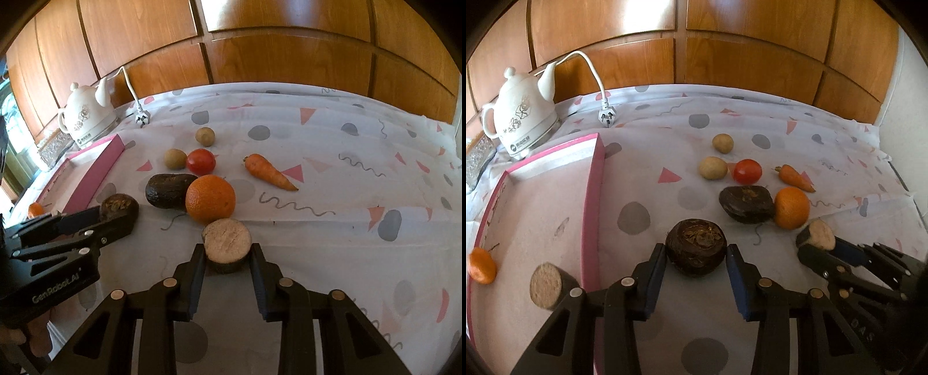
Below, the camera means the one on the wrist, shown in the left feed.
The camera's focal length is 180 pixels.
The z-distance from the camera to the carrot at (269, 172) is 6 in.
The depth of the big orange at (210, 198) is 5 in.
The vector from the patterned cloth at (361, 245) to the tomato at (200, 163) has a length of 6 in.
